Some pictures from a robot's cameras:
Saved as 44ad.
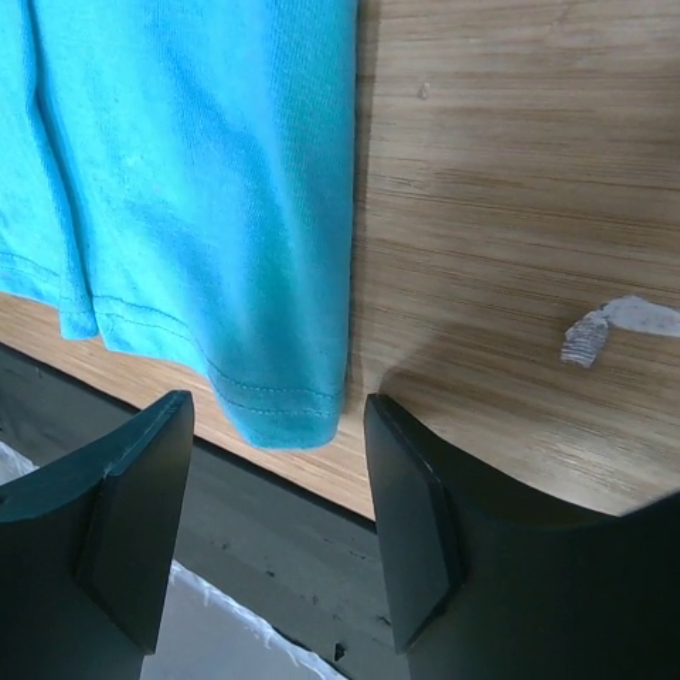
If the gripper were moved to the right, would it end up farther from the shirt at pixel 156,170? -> yes
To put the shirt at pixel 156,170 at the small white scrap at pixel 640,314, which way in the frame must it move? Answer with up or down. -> down
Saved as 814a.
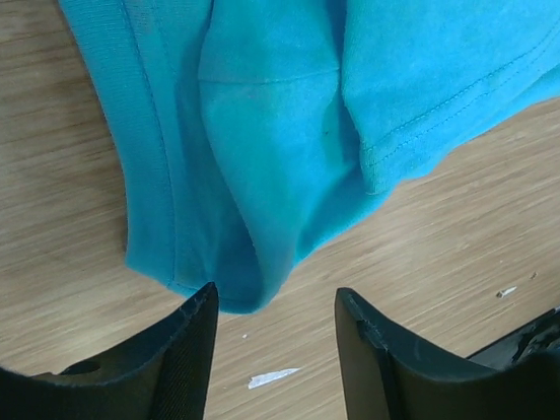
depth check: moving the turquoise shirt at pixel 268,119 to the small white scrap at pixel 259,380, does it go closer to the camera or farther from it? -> farther
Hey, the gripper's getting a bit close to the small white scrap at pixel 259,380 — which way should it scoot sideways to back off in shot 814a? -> right
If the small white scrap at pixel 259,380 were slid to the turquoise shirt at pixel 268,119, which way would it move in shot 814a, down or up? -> up
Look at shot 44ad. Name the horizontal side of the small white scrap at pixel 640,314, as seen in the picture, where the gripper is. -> left
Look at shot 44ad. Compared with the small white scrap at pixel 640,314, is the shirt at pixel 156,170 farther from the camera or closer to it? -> farther
